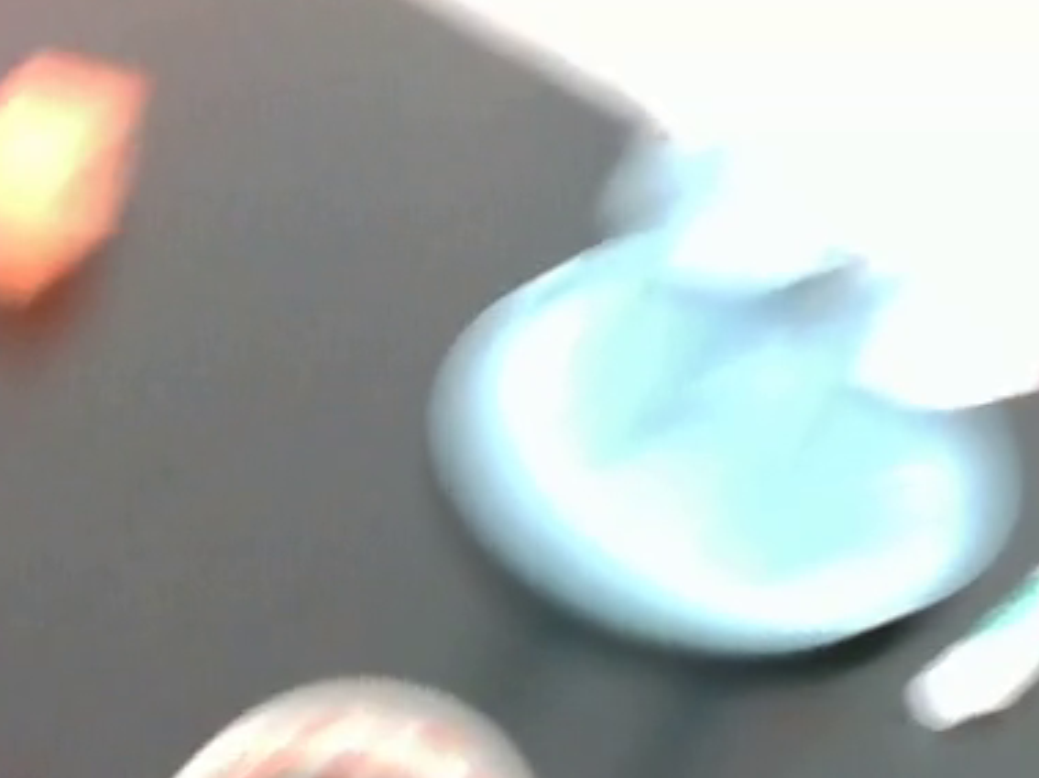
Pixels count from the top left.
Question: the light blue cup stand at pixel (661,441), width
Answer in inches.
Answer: 6.7

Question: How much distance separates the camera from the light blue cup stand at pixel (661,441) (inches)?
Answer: 21.5

